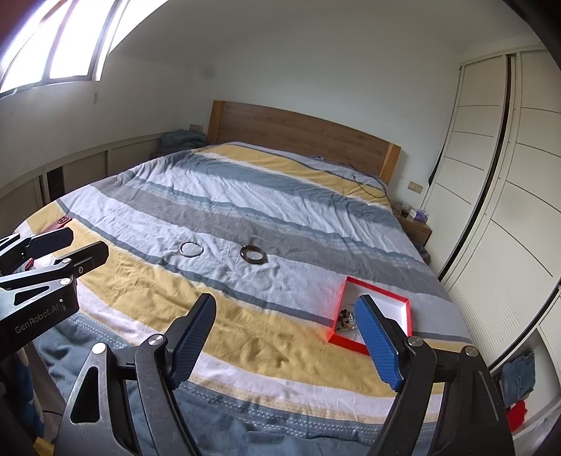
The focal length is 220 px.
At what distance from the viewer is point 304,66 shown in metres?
1.53

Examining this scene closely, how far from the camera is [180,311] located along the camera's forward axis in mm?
390

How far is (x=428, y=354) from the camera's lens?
6.8 centimetres

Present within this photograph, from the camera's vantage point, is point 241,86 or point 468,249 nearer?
point 468,249

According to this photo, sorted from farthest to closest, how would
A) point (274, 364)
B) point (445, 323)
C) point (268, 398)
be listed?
point (445, 323) → point (274, 364) → point (268, 398)

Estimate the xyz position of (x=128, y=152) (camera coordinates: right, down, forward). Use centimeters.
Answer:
(-137.6, -75.8, 141.4)

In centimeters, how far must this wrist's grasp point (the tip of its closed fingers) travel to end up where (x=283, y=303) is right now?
38.2

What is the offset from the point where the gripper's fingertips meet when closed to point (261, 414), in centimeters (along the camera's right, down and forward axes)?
(-3.9, 24.3, 13.0)

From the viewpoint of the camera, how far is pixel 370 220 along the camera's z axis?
3.817 ft

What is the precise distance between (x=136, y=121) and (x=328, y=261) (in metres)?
1.91

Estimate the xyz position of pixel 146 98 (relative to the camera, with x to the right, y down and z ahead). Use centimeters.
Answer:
(-122.2, -123.4, 130.8)

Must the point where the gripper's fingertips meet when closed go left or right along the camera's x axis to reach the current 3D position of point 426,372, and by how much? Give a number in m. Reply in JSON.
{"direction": "right", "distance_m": 0.054}

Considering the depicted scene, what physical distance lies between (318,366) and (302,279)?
25.7cm

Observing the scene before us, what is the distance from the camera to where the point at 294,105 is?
1722mm

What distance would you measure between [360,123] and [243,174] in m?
1.24

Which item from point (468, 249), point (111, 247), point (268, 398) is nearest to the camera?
point (268, 398)

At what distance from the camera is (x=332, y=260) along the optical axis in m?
0.69

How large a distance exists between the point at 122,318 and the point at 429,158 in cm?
247.0

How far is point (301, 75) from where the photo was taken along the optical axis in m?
1.58

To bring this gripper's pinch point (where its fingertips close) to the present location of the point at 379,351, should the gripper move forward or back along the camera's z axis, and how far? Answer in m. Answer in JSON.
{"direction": "back", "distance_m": 0.044}

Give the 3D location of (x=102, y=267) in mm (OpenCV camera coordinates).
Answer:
(-467, 72, 402)

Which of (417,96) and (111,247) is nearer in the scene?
(111,247)

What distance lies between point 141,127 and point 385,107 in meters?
2.25

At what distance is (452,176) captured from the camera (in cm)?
147.3

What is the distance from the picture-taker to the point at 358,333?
45.5cm

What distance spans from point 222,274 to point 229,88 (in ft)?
6.54
